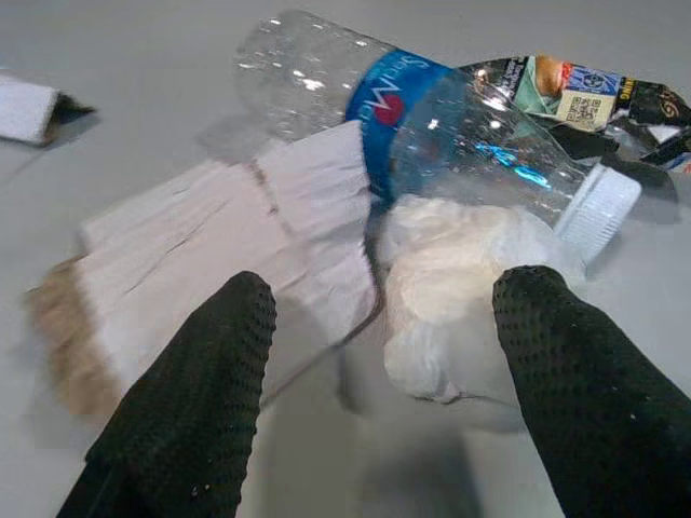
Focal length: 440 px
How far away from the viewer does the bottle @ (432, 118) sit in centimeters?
The bottle @ (432, 118) sits about 14.0 centimetres away.
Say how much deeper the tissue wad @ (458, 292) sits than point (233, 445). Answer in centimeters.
The tissue wad @ (458, 292) is farther by 4.1 centimetres.
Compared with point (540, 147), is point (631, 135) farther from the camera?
yep
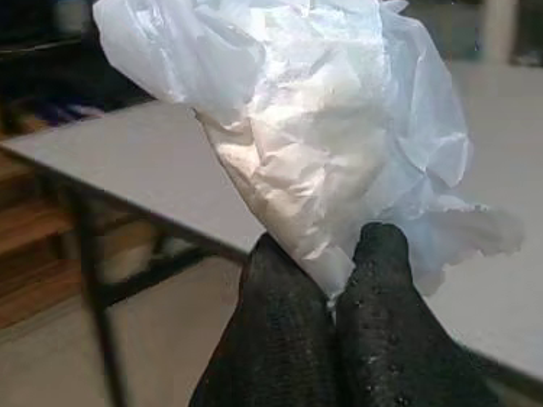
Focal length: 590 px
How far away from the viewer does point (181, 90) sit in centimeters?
Point (181, 90) sits about 9.2 centimetres away.
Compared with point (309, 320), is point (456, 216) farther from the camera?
yep
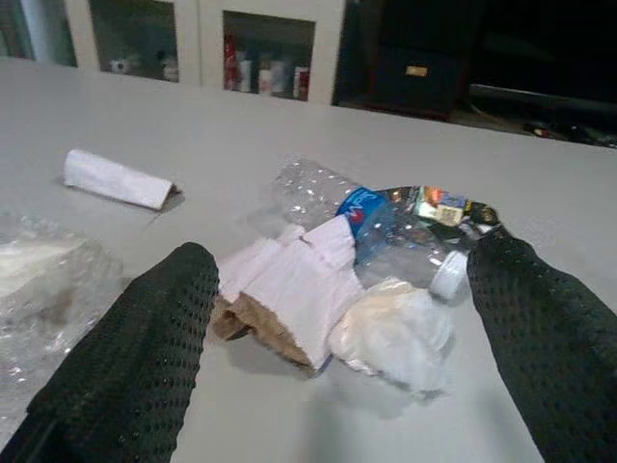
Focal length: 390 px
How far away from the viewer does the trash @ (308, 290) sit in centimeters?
The trash @ (308, 290) sits about 22.7 centimetres away.
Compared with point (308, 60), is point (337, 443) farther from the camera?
nope
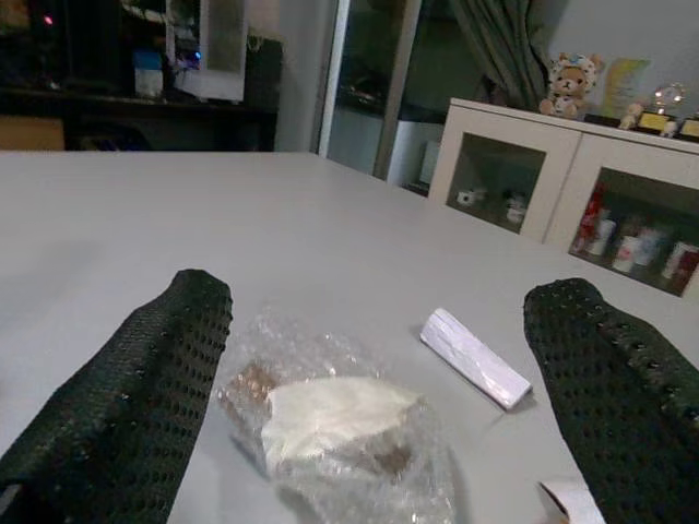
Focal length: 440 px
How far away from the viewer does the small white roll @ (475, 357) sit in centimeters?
The small white roll @ (475, 357) sits about 33.7 centimetres away.
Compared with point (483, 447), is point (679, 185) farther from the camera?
yep
